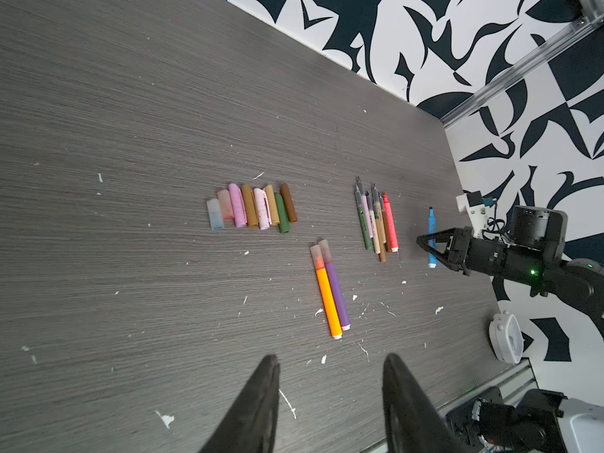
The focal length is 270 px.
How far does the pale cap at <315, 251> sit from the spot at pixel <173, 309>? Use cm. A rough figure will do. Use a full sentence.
Measured in 3D, the distance from the spot at pixel <173, 309> to the pale cap at <315, 251> is 20 centimeters.
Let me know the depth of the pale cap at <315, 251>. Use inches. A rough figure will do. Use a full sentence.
From the viewpoint of this photo, the pale cap at <315, 251> is 17 inches away.
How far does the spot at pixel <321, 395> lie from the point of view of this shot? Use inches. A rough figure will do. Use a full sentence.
The spot at pixel <321, 395> is at a depth of 15 inches.
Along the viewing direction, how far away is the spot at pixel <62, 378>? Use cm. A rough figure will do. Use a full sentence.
In camera coordinates, the spot at pixel <62, 378> has a depth of 26 centimeters.
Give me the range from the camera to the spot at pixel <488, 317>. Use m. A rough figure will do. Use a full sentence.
The distance between the lens and the spot at pixel <488, 317> is 0.65 meters.
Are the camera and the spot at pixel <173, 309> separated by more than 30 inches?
No.
